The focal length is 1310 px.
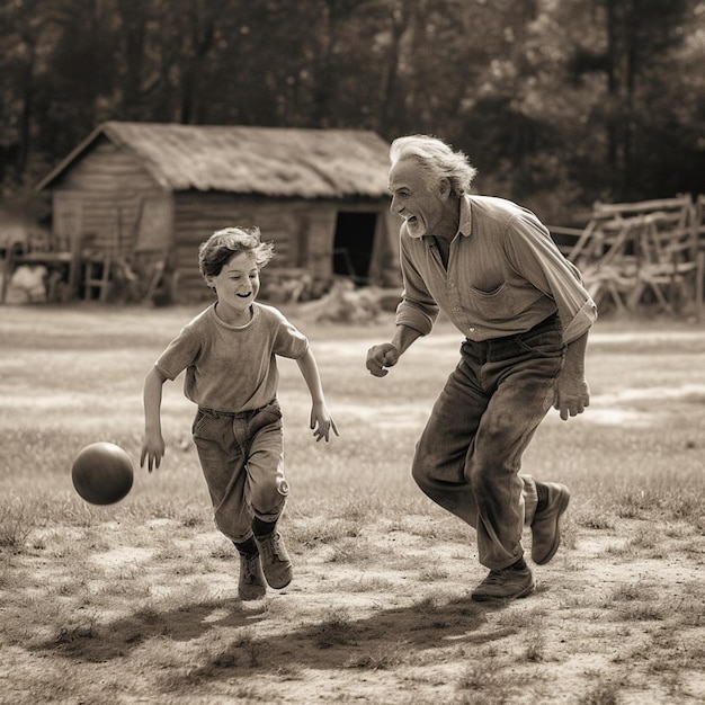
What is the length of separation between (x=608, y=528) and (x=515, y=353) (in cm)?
199

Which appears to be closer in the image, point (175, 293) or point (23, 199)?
point (175, 293)

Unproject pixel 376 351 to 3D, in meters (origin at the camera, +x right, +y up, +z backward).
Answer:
(0.11, 0.00, -5.71)

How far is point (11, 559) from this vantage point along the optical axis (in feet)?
21.2

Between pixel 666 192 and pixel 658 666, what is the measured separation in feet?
129

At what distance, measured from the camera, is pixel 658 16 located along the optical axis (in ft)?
140

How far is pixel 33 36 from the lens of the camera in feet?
173

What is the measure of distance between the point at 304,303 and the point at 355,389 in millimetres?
14359

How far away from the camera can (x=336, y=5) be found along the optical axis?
53.8 metres

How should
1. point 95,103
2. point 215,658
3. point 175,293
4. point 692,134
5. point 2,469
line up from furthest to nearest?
point 95,103 > point 692,134 > point 175,293 > point 2,469 > point 215,658

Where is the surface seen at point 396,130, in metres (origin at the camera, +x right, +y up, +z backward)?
(1.83, 9.15, -53.84)

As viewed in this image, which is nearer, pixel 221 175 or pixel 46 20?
pixel 221 175

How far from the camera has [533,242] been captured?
5430 millimetres

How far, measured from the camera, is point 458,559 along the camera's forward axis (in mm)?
6508

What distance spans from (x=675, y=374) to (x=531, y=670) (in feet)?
42.5

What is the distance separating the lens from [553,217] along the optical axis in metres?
43.4

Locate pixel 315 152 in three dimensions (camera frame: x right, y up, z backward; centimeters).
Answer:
(-96, 525, -3438)

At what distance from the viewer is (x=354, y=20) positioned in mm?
54125

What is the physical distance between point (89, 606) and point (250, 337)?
1.34 meters

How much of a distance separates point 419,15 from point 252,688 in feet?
176

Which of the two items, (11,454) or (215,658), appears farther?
(11,454)

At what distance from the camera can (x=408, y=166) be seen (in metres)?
5.43

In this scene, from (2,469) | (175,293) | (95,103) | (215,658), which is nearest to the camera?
(215,658)
